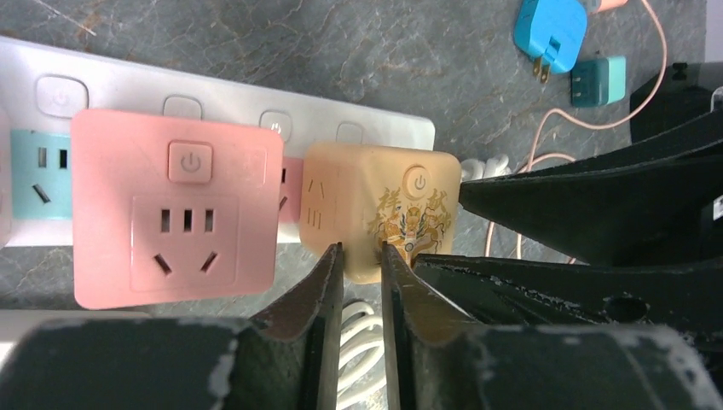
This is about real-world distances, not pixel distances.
The segment joining point (384, 249) and point (510, 149) has a length of 9 inches.
Relative to the camera, point (608, 87) sits at a depth of 13 inches.
Of point (159, 56) and point (510, 149), the one with the larger depth is point (510, 149).
Of point (384, 249) and point (549, 159), the one nearer the lens is point (384, 249).
The range from the camera to point (511, 34) is 12 inches.
